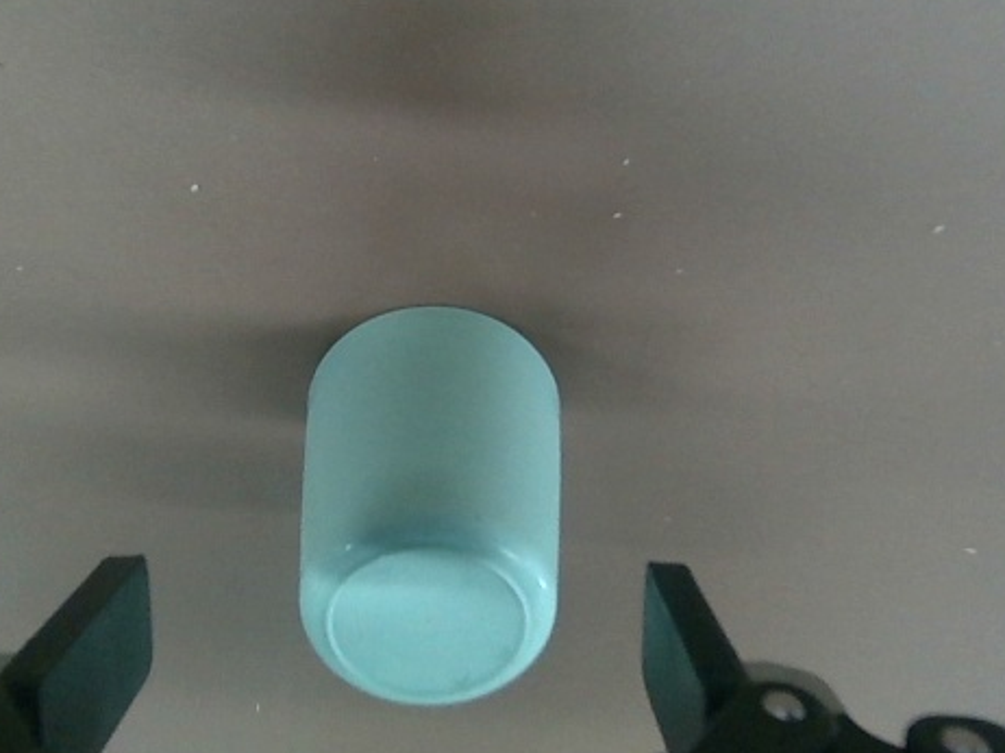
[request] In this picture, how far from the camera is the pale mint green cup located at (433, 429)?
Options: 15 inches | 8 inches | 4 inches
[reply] 8 inches
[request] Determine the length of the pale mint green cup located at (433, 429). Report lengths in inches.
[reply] 4 inches
